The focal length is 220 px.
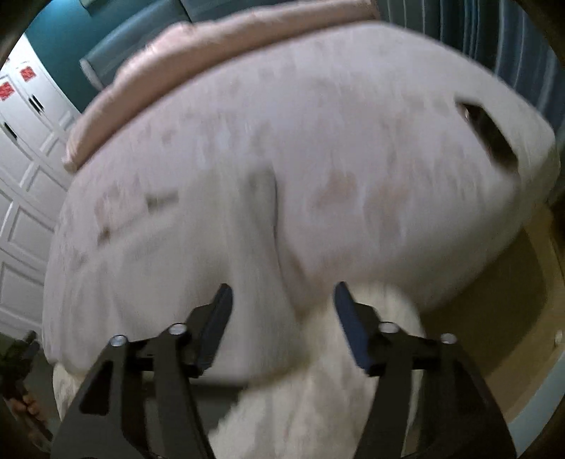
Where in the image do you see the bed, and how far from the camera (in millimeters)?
(353,148), 268 millimeters

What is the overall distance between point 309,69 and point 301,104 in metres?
0.187

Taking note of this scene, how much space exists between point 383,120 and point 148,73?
2.799 feet

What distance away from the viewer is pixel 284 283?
214 millimetres

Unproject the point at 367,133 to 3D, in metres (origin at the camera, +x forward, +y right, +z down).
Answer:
(0.275, 0.120, -0.143)

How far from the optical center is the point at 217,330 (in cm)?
8.6

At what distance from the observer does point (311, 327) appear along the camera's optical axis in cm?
18.6

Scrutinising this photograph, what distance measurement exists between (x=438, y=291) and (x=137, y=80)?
1.057 m

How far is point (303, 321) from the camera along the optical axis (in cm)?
19.2

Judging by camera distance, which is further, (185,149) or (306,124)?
(185,149)

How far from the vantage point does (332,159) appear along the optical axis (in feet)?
0.880

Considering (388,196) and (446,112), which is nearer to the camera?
(388,196)

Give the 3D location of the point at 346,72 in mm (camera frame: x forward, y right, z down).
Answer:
(379, 141, -364)

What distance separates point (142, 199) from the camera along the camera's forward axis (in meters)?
0.354

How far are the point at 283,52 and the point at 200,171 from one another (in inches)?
21.59

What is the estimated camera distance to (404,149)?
0.813 ft

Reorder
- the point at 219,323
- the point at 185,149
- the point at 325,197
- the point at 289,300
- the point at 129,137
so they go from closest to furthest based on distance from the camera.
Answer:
the point at 219,323 < the point at 289,300 < the point at 325,197 < the point at 185,149 < the point at 129,137

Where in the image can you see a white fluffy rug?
(339, 388)

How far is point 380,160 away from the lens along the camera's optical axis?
248 mm
